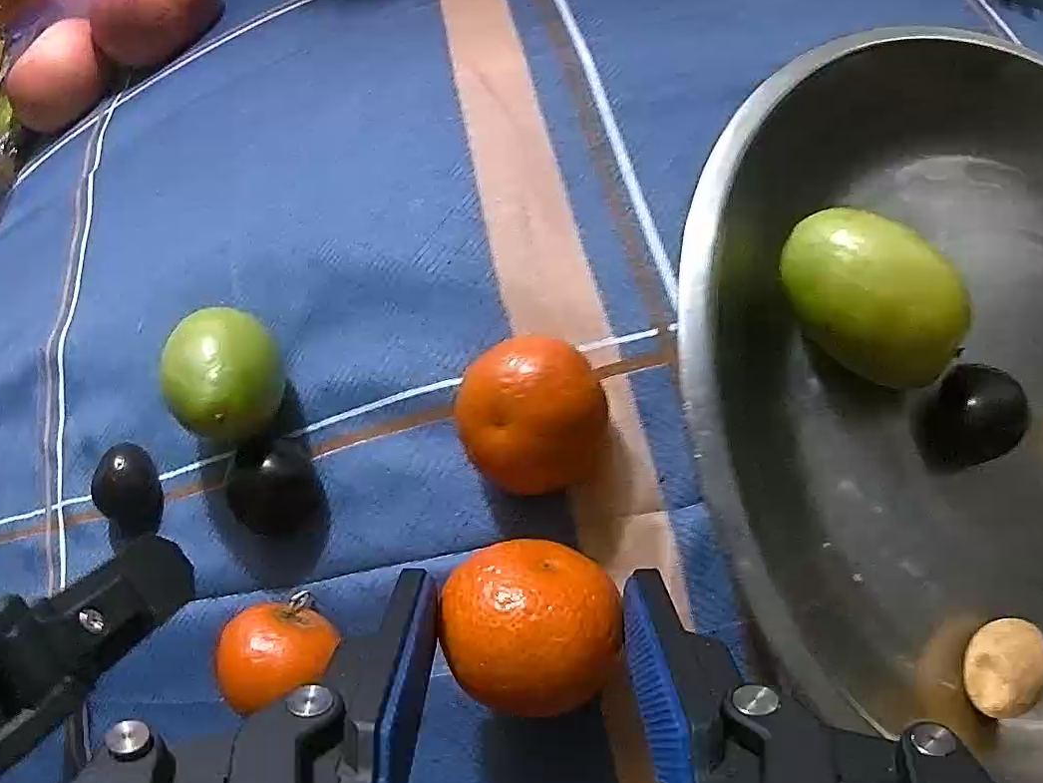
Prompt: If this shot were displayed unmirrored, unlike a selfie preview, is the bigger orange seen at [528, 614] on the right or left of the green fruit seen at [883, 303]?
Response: Left

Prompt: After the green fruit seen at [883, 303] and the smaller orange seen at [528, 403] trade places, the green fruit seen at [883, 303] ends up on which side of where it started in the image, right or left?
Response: Left

